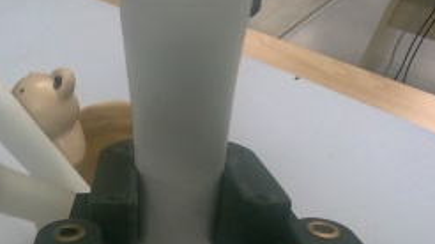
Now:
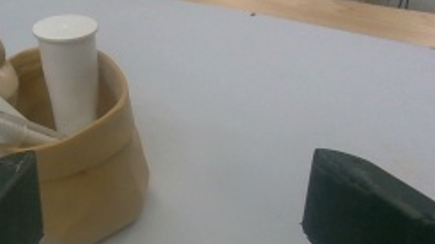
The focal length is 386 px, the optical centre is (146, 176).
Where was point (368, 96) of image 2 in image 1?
[417, 192]
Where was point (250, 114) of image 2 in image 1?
[297, 192]
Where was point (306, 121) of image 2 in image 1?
[355, 210]
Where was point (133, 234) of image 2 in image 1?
out of view
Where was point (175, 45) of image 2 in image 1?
hidden
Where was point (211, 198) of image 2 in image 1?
out of view
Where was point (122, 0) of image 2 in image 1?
hidden
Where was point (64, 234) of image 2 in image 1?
out of view
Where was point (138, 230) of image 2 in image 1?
out of view
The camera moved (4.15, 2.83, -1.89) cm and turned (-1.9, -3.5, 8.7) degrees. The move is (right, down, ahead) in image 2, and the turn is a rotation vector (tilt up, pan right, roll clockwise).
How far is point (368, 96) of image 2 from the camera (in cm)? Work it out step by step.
Same point in image 1: (417, 192)
Lens distortion: small
Without the rotation = (417, 192) rotated by (1.9, 3.5, -8.7) degrees = (452, 135)
Shift in x = 452 − 368 = 84 px
Pixels from centre = 452 − 146 = 306 px
Depth = (focal length × move right − pixels from centre × move ahead) ÷ shift = (386 × 4.15 − 306 × (-1.89)) ÷ 84 = (1601.9 − (-578.34)) ÷ 84 = 2180.24 ÷ 84 = 26.0 cm
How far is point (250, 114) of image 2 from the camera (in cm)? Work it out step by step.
Same point in image 1: (297, 192)
Lens distortion: small
Without the rotation = (297, 192) rotated by (1.9, 3.5, -8.7) degrees = (325, 154)
Shift in x = 325 − 250 = 75 px
Pixels from centre = 325 − 146 = 179 px
Depth = (focal length × move right − pixels from centre × move ahead) ÷ shift = (386 × 4.15 − 179 × (-1.89)) ÷ 75 = (1601.9 − (-338.31)) ÷ 75 = 1940.21 ÷ 75 = 25.9 cm
